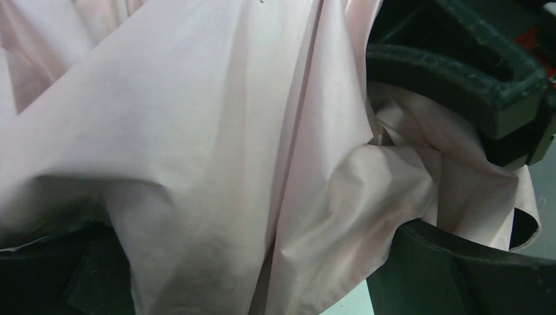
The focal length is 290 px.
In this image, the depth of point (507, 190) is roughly 10 centimetres.
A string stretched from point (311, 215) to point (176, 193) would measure 4 centimetres.
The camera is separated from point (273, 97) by 8 centimetres.
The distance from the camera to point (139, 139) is 7 centimetres.
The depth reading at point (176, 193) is 7 centimetres.
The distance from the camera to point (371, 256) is 9 centimetres.
